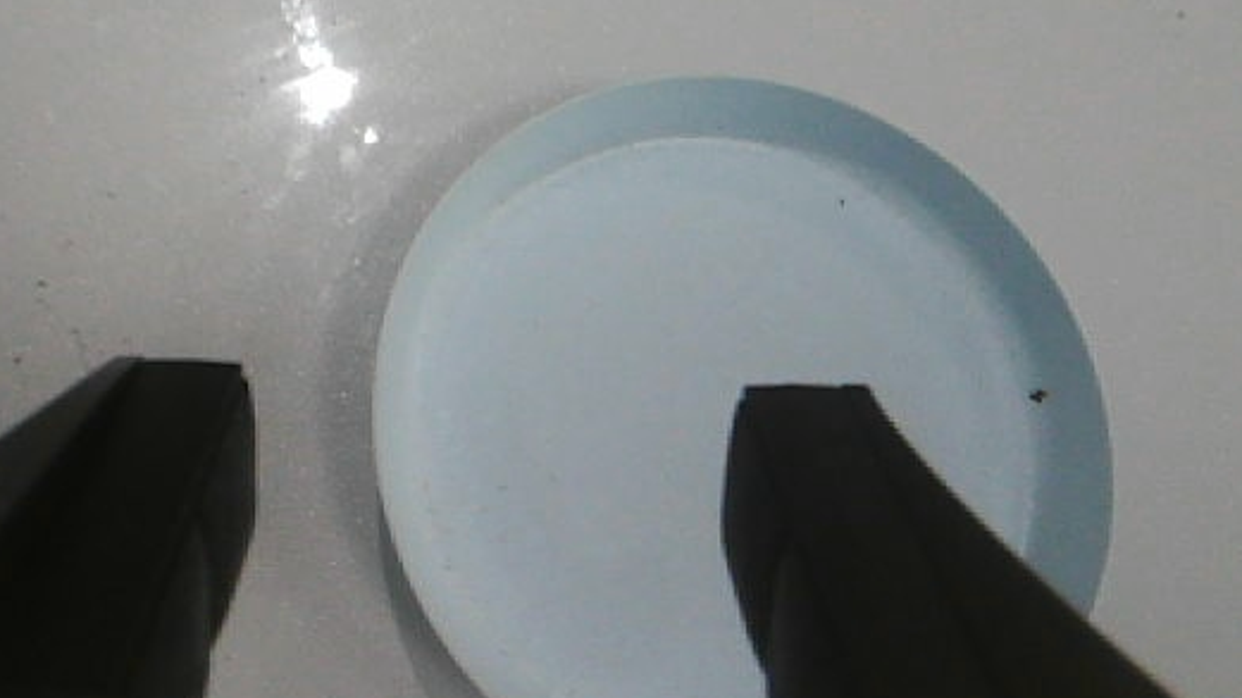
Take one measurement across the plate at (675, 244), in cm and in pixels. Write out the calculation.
Physical size ≈ 18.5 cm
Edge pixels: (430, 613), (1013, 229)
Apparent size = sqrt((1013 - 430)^2 + (613 - 229)^2) = 698 px
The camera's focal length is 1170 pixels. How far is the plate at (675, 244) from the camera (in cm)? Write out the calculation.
Depth = focal length * physical size / apparent size = 1170 * 18.5 / 698 = 31.0 cm
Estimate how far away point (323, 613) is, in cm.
28.1
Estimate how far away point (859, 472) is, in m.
0.097
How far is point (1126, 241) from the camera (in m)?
0.343
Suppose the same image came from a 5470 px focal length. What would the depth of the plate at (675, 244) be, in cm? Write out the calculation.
Depth = focal length * physical size / apparent size = 5470 * 18.5 / 698 = 145.0 cm
